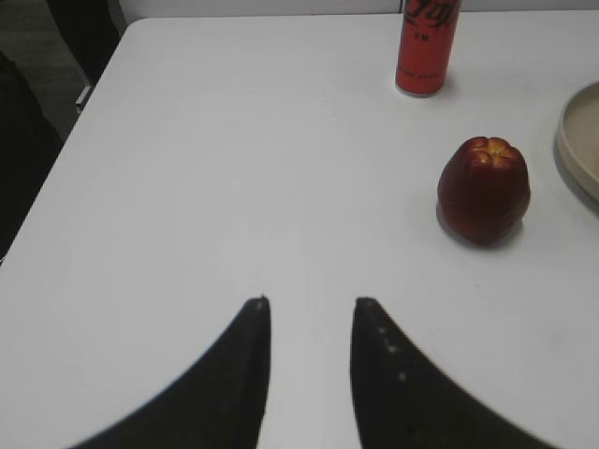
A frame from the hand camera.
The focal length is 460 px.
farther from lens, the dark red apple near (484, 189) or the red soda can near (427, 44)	The red soda can.
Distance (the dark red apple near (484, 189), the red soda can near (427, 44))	195 mm.
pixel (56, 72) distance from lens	1905 mm.
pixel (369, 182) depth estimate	429 mm.
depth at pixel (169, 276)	370 mm.
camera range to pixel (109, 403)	312 mm.
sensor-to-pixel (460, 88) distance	519 mm.
